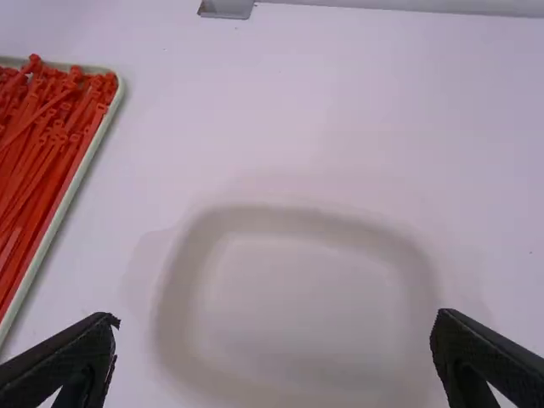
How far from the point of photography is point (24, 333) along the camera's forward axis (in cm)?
26.2

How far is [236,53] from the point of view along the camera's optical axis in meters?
0.365

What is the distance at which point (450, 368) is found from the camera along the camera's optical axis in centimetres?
8.5

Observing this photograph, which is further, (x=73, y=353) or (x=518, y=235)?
(x=518, y=235)

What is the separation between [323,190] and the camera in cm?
28.9

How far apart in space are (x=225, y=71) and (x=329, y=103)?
118 millimetres

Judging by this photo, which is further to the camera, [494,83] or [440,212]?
[494,83]

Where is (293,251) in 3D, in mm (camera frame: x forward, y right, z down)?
(267, 16, 35)

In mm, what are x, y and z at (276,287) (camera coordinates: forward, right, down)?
(257, 3, 61)

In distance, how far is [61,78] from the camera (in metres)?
0.353

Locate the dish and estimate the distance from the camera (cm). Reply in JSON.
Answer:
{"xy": [289, 297], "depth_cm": 25.3}

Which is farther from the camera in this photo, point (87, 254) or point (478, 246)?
point (87, 254)

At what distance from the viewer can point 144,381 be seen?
0.241 meters

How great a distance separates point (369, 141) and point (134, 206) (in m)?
0.221

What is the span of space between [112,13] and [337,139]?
334 mm

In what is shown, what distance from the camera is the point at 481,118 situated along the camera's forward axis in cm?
30.4

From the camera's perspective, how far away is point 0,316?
262 mm

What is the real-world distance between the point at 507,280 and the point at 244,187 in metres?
0.219
